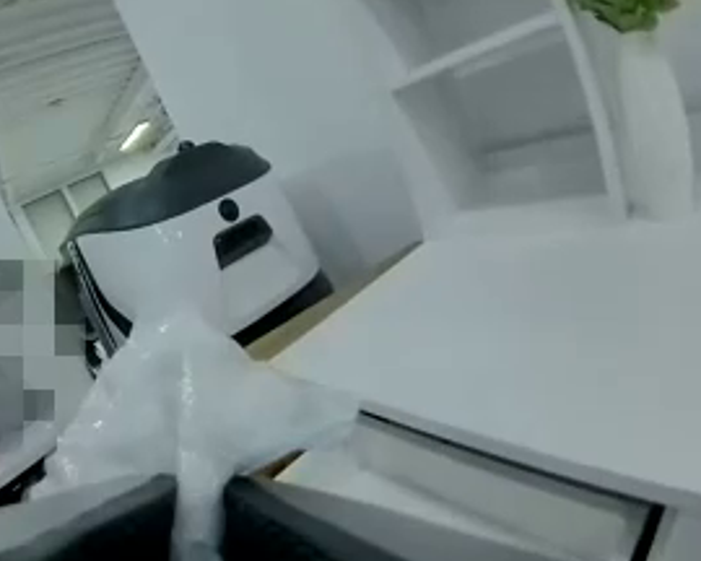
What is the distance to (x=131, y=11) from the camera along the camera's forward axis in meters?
1.245

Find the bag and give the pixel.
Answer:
(177, 398)

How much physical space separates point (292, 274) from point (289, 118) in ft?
1.536

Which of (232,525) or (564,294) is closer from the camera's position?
(232,525)

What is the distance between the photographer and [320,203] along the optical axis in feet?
3.829

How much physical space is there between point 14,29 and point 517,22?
2696mm

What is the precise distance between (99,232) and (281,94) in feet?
2.127

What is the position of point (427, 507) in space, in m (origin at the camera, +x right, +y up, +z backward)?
(0.104, -0.264, -0.447)

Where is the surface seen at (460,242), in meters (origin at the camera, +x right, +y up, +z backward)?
(0.169, 0.056, -0.622)

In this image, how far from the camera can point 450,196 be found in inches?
27.29

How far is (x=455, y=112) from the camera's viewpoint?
726 millimetres

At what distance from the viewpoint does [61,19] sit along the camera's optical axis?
70.08 inches

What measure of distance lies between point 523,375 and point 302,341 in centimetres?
26.1

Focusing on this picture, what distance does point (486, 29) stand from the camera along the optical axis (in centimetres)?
66.2

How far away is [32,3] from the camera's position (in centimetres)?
148.5

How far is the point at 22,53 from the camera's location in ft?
5.874

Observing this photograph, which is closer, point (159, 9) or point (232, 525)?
point (232, 525)

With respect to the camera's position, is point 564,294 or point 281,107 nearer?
point 564,294
